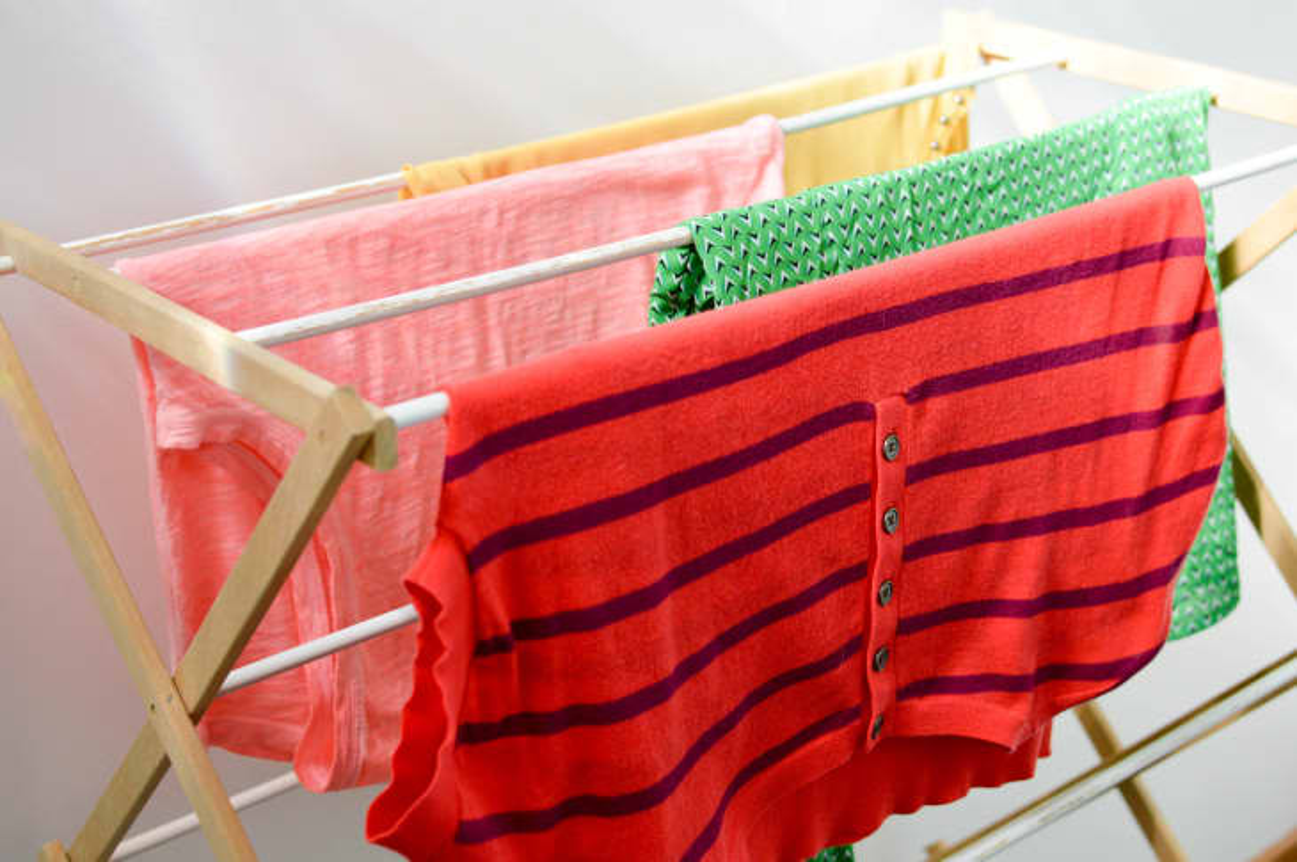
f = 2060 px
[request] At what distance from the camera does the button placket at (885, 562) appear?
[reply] About 105.4cm from the camera.
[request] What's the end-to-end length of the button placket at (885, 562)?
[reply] Around 18.0cm long.
